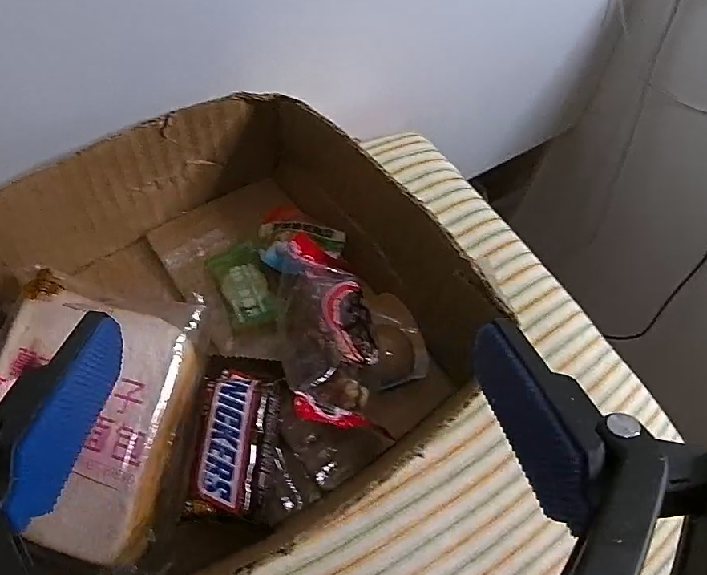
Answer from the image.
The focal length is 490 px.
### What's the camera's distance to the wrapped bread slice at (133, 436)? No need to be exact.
approx. 15 cm

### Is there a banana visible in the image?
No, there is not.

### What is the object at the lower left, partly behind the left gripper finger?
A packaged bread product in clear wrapping.

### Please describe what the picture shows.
The picture shows two blue-padded gripper fingers over an open cardboard box containing packaged snacks, which rests on a striped surface.

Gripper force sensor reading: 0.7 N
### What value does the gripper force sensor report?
0.7 N

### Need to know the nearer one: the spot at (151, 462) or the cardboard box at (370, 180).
the spot at (151, 462)

